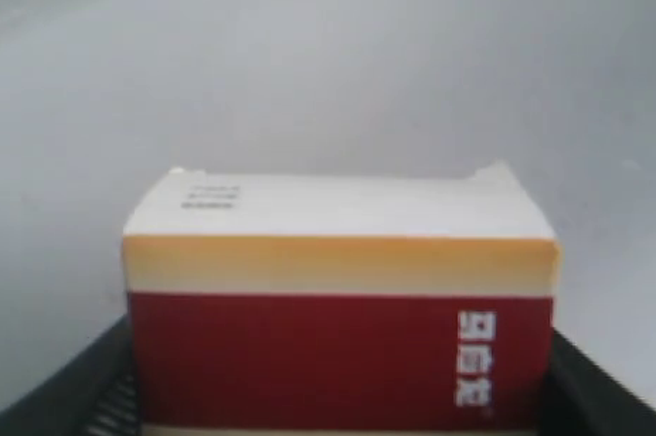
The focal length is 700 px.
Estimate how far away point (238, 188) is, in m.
0.107
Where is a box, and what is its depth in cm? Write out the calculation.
Position in the image: (343, 336)
Edges: (136, 358), (547, 352)
Size in pixels = √((547 − 136)² + (358 − 352)²) = 411 px
True size ≈ 5.6 cm
Distance from the camera = focal length × true size ÷ size in pixels = 700 × 5.6 ÷ 411 = 9.5 cm
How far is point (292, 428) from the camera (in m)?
0.095
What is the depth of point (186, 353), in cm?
9.2
